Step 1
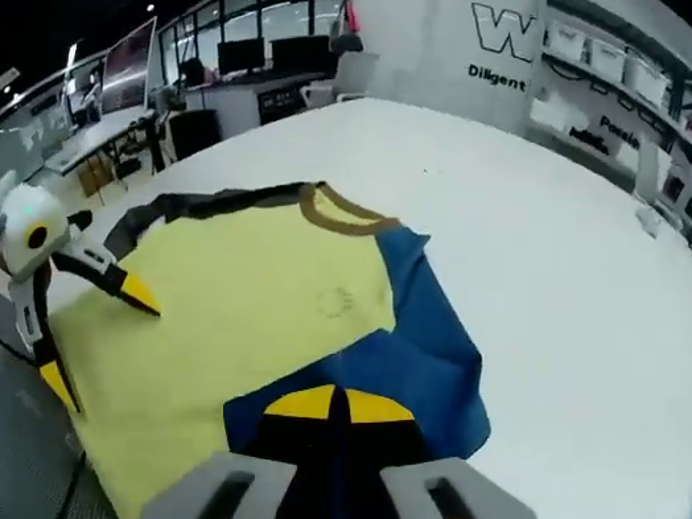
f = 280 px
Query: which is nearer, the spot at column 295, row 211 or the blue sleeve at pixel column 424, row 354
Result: blue sleeve at pixel column 424, row 354
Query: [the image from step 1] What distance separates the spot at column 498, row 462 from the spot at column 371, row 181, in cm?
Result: 39.8
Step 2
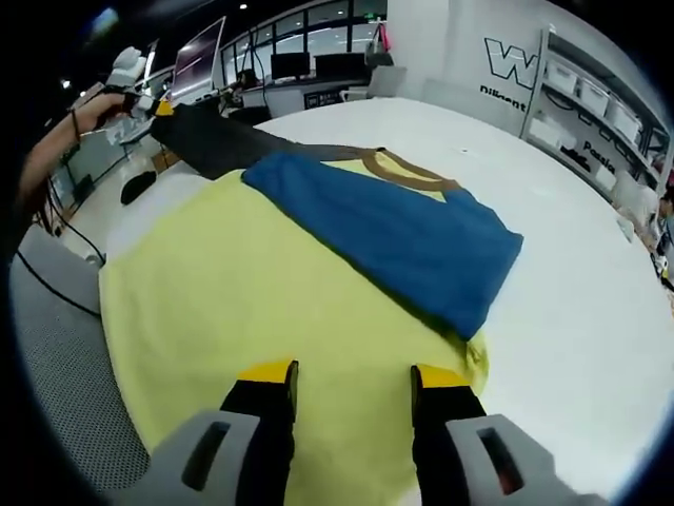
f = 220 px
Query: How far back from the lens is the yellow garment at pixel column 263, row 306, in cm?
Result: 14.2
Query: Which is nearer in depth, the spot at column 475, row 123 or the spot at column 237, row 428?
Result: spot at column 237, row 428
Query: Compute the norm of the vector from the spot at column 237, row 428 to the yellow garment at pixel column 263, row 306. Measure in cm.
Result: 9.7
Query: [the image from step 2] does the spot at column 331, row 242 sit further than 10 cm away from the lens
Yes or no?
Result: yes
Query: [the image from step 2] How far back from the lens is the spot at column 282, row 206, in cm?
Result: 21.0
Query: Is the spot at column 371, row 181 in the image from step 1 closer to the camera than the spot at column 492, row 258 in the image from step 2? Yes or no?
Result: no
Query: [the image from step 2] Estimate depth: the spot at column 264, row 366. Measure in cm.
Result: 9.7
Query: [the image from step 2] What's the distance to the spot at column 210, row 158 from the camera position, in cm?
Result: 28.3
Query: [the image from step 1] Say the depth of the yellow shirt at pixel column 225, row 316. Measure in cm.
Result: 23.2
